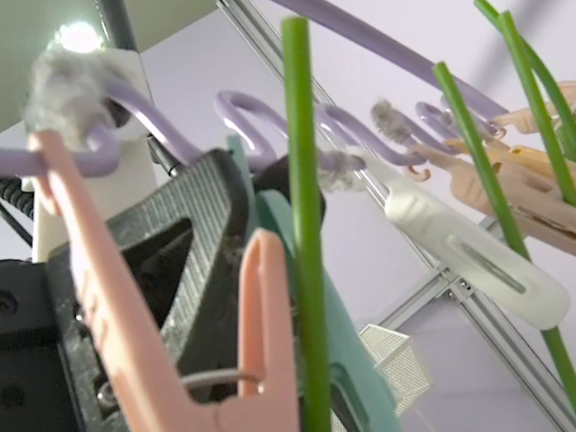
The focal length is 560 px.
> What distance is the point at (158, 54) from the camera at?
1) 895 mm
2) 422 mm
1
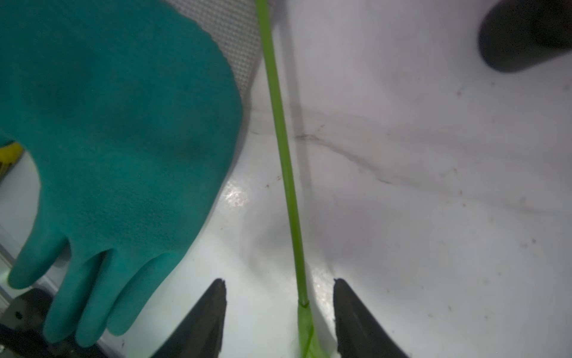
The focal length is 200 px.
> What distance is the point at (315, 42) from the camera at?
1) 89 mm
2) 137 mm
1
